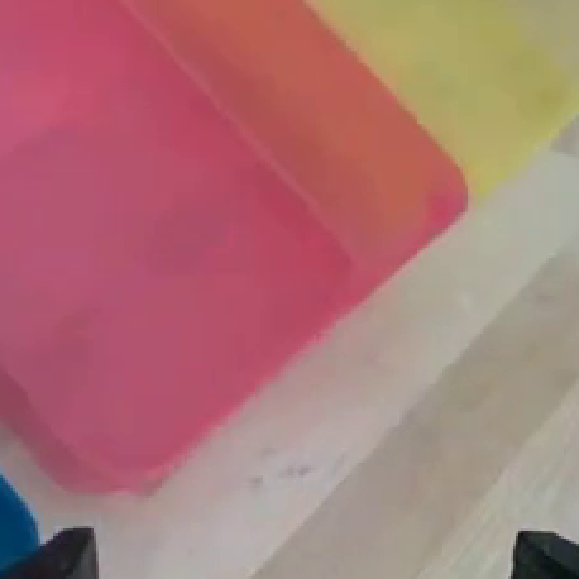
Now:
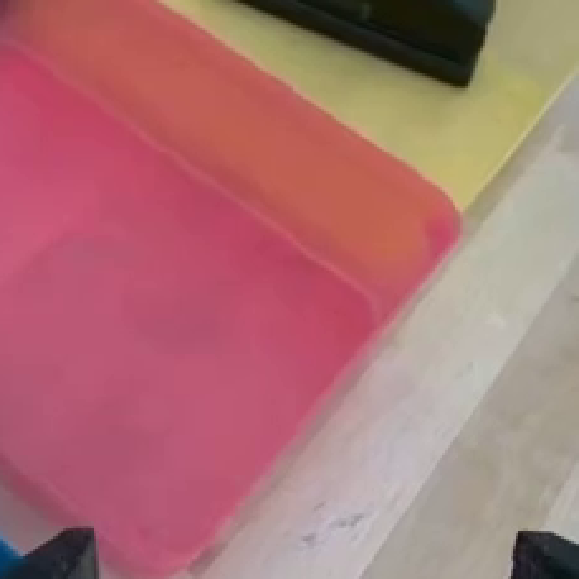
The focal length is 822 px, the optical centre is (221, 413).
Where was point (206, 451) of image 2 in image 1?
[169, 376]
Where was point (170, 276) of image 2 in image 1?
[161, 193]
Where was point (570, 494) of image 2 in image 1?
[507, 481]
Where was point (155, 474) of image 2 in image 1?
[115, 390]
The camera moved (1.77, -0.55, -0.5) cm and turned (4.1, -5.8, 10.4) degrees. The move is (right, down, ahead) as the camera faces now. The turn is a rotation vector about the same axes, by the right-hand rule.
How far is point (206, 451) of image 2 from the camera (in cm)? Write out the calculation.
In image 1: (169, 376)
Lens distortion: small
With the camera's turn undone = (169, 376) rotated by (-4.1, 5.8, -10.4) degrees = (251, 437)
Shift in x = 251 - 206 = 45 px
Pixels from centre = 251 - 221 = 30 px
Depth = (focal length * move right - pixels from centre * move ahead) / shift = (822 * 1.77 - 30 * (-0.5)) / 45 = (1454.94 - (-15)) / 45 = 1469.94 / 45 = 32.7 cm
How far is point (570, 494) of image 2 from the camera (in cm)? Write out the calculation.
In image 1: (507, 481)
Lens distortion: small
With the camera's turn undone = (507, 481) rotated by (-4.1, 5.8, -10.4) degrees = (619, 481)
Shift in x = 619 - 570 = 49 px
Pixels from centre = 619 - 221 = 398 px
Depth = (focal length * move right - pixels from centre * move ahead) / shift = (822 * 1.77 - 398 * (-0.5)) / 49 = (1454.94 - (-199)) / 49 = 1653.94 / 49 = 33.8 cm
